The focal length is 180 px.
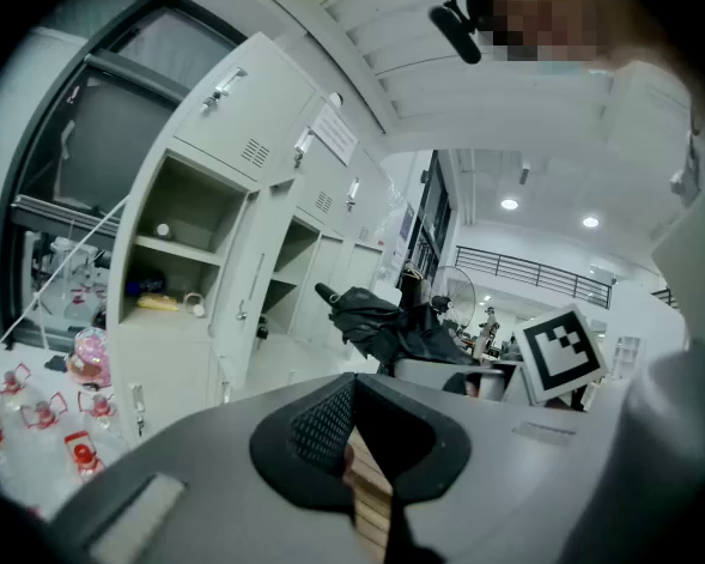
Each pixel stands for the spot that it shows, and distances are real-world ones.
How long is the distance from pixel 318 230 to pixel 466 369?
61.4 cm

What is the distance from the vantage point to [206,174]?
33.4 cm

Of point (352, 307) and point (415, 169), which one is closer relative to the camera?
point (352, 307)

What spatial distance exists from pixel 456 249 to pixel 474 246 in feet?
2.058

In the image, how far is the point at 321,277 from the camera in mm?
634

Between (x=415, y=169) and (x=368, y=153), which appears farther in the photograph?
(x=415, y=169)

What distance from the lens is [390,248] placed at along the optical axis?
1969 millimetres

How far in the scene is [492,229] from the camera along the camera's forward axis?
5142mm

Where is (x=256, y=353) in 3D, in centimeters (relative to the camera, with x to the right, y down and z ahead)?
(-32.2, 23.9, 53.8)

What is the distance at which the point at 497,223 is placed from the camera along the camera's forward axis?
16.732 feet

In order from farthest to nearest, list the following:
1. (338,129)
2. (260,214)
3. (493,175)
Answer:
(493,175)
(338,129)
(260,214)

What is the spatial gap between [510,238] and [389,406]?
712.5 centimetres

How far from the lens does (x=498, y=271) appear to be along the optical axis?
188.36 inches

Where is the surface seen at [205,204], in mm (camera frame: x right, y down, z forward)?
(-610, -330, 599)

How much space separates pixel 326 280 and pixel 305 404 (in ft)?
1.864

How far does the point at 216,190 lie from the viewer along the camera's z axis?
0.615 meters

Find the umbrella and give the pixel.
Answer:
(386, 322)

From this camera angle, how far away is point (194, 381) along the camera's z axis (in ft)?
1.226
